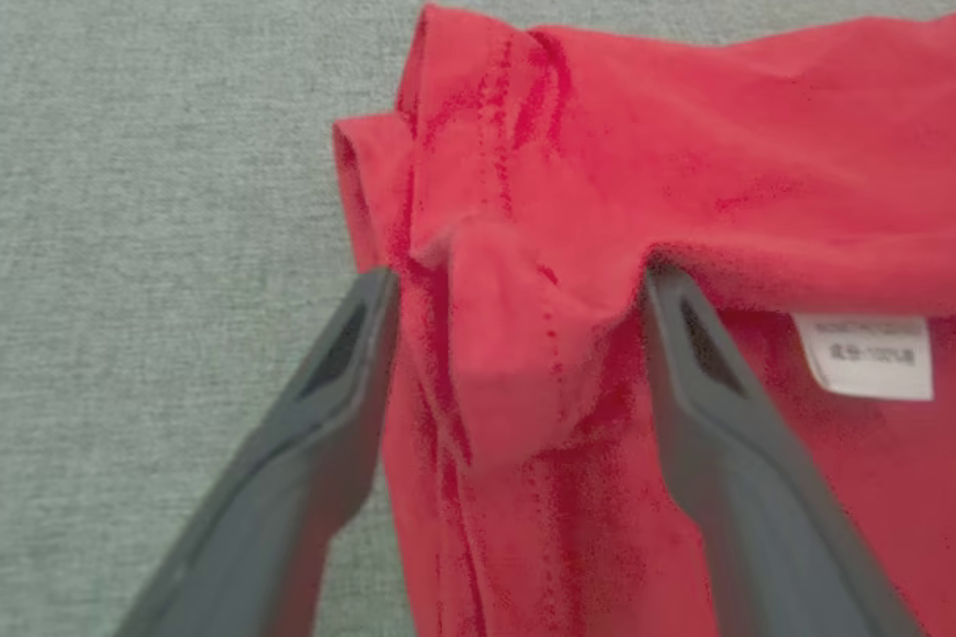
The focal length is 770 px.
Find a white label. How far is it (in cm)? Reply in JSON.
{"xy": [864, 348], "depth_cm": 14.3}
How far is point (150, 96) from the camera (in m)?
0.18
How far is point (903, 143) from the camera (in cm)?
18.5
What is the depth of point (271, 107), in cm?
18.0
